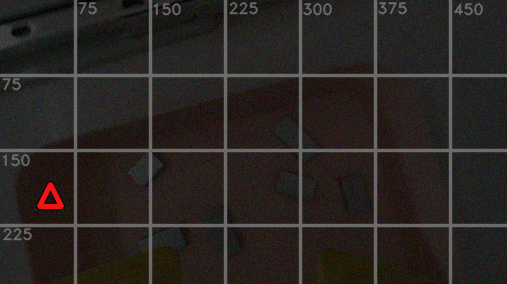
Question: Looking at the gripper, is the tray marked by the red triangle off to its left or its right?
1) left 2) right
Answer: 1

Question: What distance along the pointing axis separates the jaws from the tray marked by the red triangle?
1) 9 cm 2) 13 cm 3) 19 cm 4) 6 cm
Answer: 4

